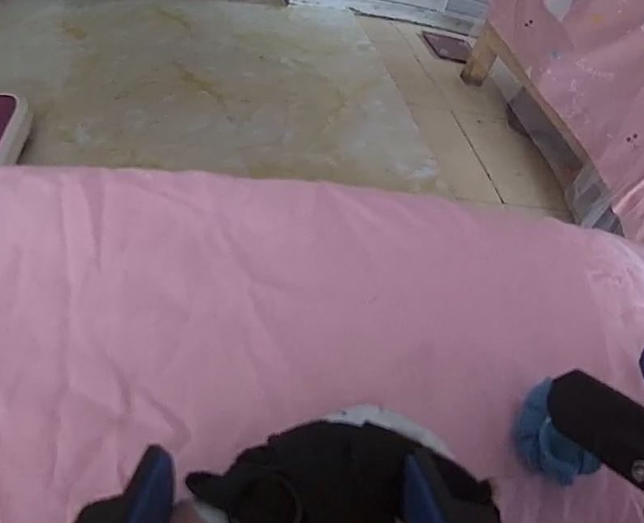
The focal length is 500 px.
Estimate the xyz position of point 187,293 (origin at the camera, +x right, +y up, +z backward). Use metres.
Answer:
(-0.046, -0.010, -0.168)

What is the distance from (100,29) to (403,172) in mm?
1350

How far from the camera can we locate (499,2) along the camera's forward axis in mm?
1673

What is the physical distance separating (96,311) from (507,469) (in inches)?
5.90

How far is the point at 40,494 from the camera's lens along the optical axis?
0.377 ft

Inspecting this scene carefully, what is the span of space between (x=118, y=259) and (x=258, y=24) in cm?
205.8

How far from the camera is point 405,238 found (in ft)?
0.673

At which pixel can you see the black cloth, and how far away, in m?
(320, 506), 0.107 m

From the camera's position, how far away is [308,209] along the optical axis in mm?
203

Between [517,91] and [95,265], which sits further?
[517,91]

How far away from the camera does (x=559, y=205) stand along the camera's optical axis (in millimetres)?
1585

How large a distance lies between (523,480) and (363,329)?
0.078m

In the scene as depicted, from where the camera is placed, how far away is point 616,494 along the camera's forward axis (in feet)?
0.492

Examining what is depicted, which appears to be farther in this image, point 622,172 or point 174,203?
point 622,172

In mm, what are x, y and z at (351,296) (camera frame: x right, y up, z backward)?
(11, -13, -182)

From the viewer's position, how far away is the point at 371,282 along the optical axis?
188 millimetres

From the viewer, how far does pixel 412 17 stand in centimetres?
229.5

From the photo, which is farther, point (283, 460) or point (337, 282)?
point (337, 282)
